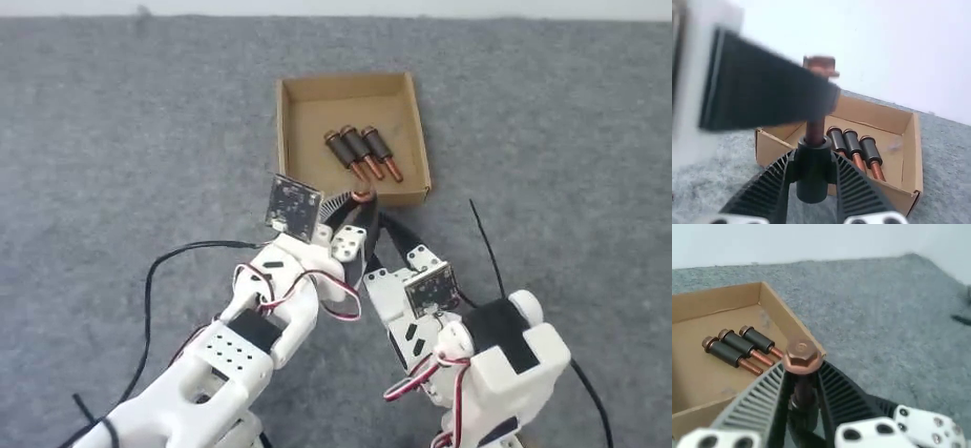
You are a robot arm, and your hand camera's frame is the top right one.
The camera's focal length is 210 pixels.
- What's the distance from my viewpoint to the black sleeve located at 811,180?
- The camera's distance to the black sleeve located at 811,180 comes out to 11.8 cm.
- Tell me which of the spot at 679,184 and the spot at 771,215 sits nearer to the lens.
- Comparing how far the spot at 679,184 and the spot at 771,215 are from the camera, the nearer is the spot at 771,215.
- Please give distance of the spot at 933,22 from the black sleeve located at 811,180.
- The distance from the spot at 933,22 to the black sleeve located at 811,180 is 36.7 cm.
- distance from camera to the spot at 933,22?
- The camera is separated from the spot at 933,22 by 36.3 cm.
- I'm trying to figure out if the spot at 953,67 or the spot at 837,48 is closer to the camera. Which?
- Comparing the spot at 953,67 with the spot at 837,48, the nearer to the camera is the spot at 953,67.
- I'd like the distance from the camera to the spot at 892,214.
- From where the picture was taken, the spot at 892,214 is about 7.2 cm away.
